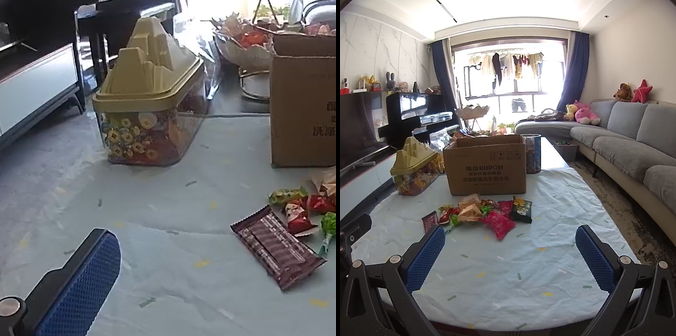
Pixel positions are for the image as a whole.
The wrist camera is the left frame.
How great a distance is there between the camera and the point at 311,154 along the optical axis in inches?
16.82

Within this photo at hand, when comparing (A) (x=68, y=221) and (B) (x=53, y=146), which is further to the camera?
(B) (x=53, y=146)

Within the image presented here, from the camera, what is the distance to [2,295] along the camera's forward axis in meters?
0.316

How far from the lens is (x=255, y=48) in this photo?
2.005 feet

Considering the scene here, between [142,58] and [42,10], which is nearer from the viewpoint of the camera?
[142,58]

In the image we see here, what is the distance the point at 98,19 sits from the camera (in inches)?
85.82

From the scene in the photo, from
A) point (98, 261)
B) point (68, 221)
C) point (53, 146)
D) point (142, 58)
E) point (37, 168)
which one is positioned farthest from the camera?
point (53, 146)

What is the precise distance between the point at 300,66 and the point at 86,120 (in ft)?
5.297

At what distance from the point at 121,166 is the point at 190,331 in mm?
293

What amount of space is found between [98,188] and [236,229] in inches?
7.89

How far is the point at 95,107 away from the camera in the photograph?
48.4 cm

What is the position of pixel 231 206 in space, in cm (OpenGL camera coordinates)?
(7.0, -4.4, -39.5)

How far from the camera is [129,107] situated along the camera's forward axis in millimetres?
464

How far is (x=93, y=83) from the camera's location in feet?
7.569

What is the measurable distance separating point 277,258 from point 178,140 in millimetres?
244

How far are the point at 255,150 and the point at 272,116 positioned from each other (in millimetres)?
93

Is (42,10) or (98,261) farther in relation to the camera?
(42,10)

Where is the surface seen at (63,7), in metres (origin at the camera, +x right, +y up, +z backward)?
(-0.595, 0.799, -1.692)

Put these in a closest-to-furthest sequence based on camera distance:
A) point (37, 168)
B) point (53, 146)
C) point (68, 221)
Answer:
point (68, 221), point (37, 168), point (53, 146)

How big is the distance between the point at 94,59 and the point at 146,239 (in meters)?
2.126

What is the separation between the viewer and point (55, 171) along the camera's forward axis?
140.6 centimetres

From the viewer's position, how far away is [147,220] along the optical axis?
396 mm

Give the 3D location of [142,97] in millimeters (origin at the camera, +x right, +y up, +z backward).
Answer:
(-34, 90, -459)
